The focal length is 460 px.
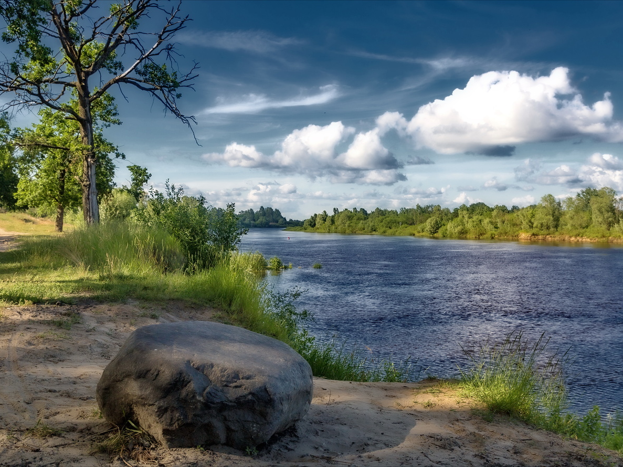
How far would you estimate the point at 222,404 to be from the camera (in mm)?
3578

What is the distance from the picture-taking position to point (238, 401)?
11.8ft

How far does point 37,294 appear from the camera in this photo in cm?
850

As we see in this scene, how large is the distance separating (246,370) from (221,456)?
68 cm

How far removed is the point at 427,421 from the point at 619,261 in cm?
4311

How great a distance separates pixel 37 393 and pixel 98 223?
1100 centimetres

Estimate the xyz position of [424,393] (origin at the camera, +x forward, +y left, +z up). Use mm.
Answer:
(6594, -1632, -2314)

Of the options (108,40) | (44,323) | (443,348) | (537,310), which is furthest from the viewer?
(537,310)

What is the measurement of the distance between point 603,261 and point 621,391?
3512 cm

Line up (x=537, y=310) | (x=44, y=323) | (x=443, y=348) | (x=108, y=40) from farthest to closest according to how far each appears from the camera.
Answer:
1. (x=537, y=310)
2. (x=108, y=40)
3. (x=443, y=348)
4. (x=44, y=323)

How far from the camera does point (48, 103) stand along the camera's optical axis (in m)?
16.3

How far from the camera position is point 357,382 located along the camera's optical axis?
731cm

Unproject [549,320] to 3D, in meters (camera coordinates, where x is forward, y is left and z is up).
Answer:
(17.98, -9.37, -3.43)

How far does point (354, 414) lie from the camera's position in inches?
200

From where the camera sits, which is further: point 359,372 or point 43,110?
point 43,110

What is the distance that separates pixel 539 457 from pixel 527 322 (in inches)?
562

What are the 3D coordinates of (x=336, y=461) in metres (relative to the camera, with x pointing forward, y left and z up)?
(3.81, -0.21, -1.91)

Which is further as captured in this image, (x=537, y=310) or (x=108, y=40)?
(x=537, y=310)

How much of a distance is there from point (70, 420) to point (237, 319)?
566 cm

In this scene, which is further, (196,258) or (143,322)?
(196,258)

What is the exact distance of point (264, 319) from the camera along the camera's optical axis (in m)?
10.1

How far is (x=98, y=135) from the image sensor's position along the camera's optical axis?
28.5m

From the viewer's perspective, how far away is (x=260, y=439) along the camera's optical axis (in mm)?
3744
